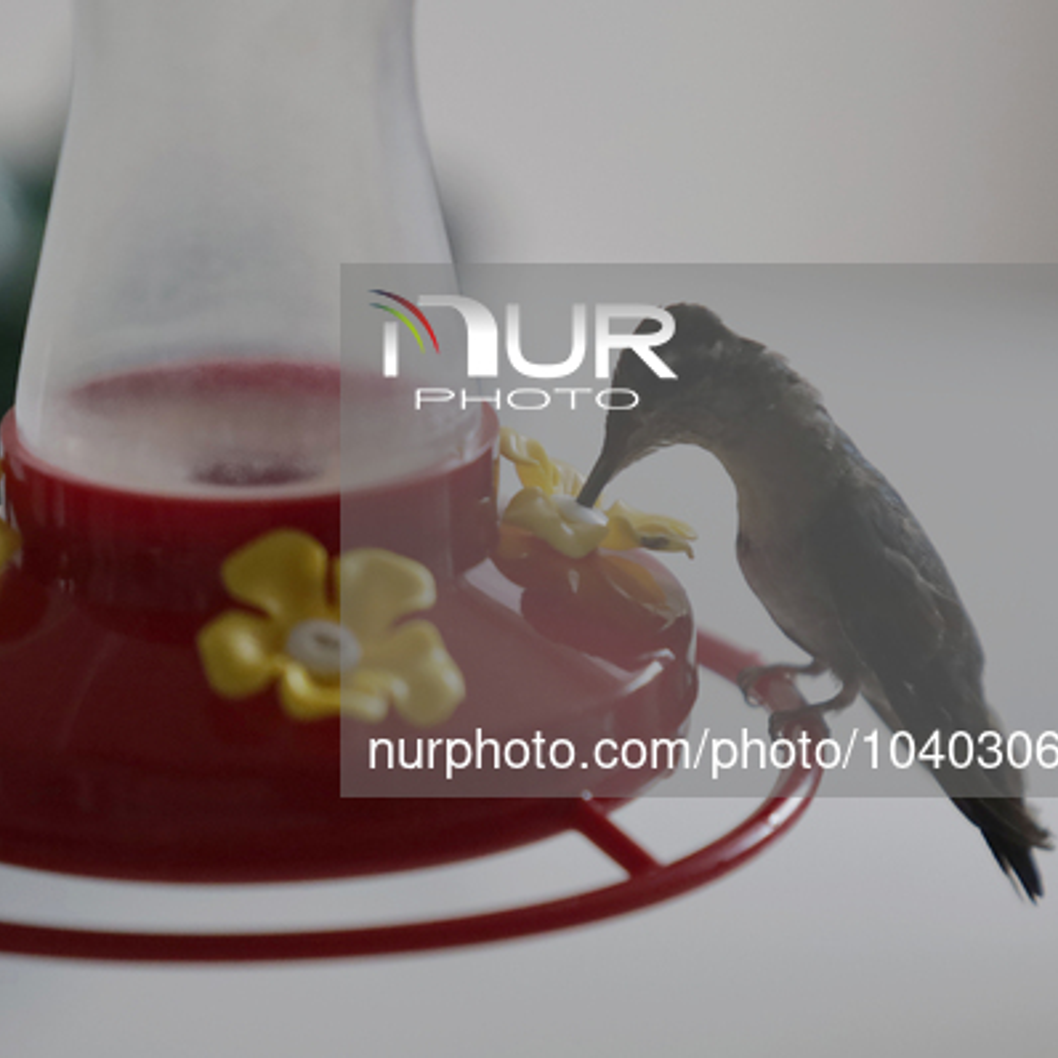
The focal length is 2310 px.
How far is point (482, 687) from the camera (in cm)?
31.0
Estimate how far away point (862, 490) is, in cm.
34.8
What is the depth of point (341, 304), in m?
0.335
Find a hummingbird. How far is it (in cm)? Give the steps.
Location: (833, 562)
Opposite edges: (652, 328), (1040, 891)
Apparent size = sqrt((1040 - 652)**2 + (891 - 328)**2) = 684 px
Physical size ~ 10.4 cm
Distance from the camera = focal length * physical size / apparent size = 2310 * 10.4 / 684 = 35.1 cm
